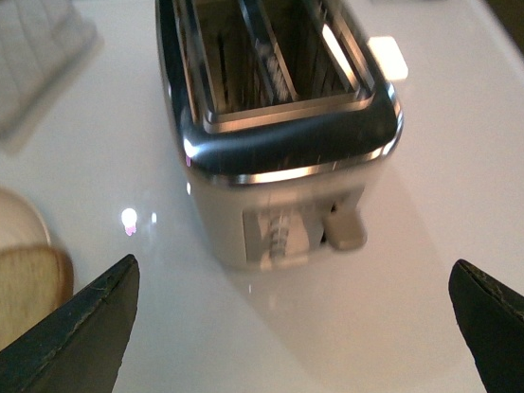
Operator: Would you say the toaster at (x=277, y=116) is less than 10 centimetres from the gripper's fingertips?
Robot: No.
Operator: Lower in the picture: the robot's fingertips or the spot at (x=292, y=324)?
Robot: The spot at (x=292, y=324).
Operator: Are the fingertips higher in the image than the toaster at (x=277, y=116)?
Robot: No.
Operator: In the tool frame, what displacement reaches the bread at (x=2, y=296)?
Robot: Left: 22.7 centimetres, down: 16.8 centimetres, forward: 14.9 centimetres.
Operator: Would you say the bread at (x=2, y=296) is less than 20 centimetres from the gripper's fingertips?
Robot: No.
